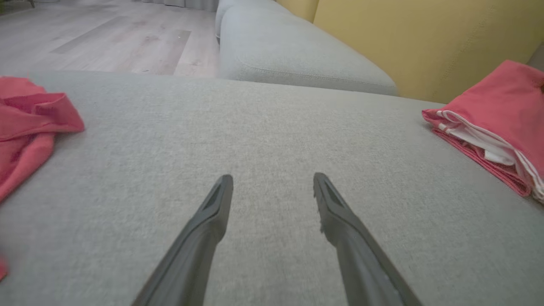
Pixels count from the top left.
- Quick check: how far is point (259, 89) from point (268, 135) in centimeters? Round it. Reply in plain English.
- The real-world distance between point (259, 89) and point (268, 135) is approximately 13 centimetres.
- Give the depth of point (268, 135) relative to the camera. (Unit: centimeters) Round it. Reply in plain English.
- The depth of point (268, 135) is 23 centimetres.
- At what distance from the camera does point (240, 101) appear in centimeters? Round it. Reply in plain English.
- Along the camera's viewing axis, point (240, 101) is 29 centimetres out.
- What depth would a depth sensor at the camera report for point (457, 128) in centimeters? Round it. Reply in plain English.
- Point (457, 128) sits 29 centimetres from the camera.
